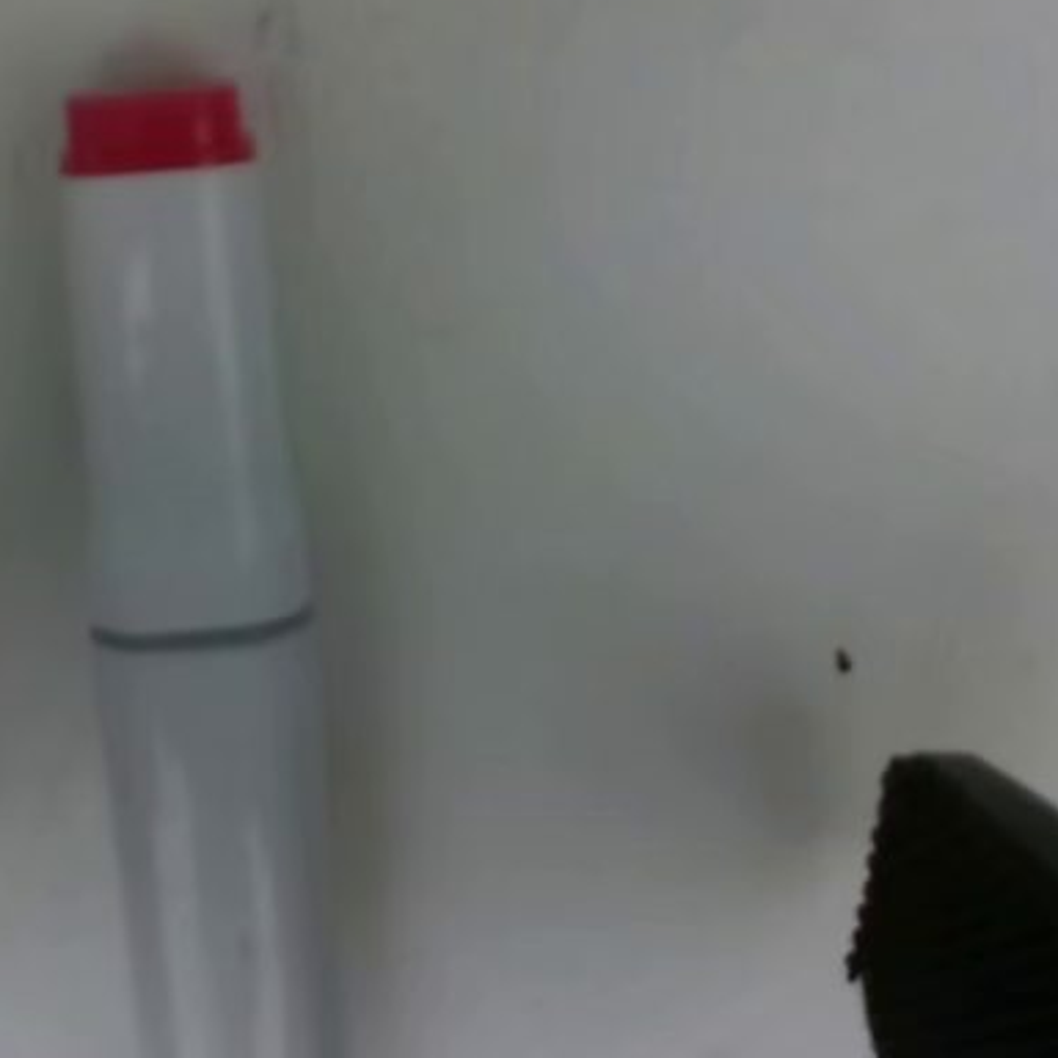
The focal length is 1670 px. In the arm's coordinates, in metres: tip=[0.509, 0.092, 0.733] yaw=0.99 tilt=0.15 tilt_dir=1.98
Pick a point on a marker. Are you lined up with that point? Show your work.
Marker: pixel (196, 646)
Spot straight below the gripper: (332, 776)
Offset right in the image ≈ -0.010 m
Offset up in the image ≈ 0.012 m
Image right, in the arm's axes = (cos(yaw), sin(yaw)) = (cos(0.99), sin(0.99)) = (0.549, 0.836)
Image up, in the arm's axes = (-sin(yaw), cos(yaw)) = (-0.836, 0.549)
Move = offset right * image right + offset up * image up = -0.010 * (0.549, 0.836) + 0.012 * (-0.836, 0.549) = (-0.016, -0.002) m
New position = tip + move = (0.509, 0.092) + (-0.016, -0.002) = (0.493, 0.090) m
Length of the move = sqrt((-0.016)^2 + (-0.002)^2) = 0.016 m
Lined up (within 0.02 m)? 0.016 < 0.02, so yes
